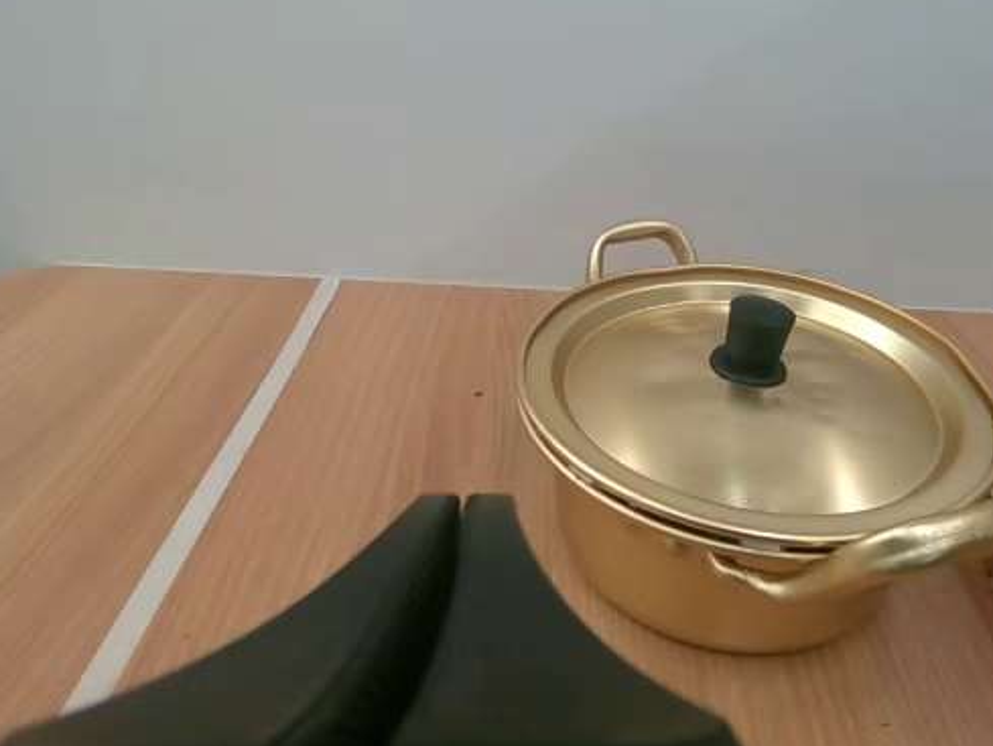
Lengthwise, the small black knob comes in at around 3.2 cm.
The true width of the small black knob is 2.1 cm.
The actual distance between the round brass-coloured metal pot seen at (697,588) and the small black knob seen at (754,342) is close to 8.3 cm.
The z-distance from the camera to the small black knob is 26.8 cm.
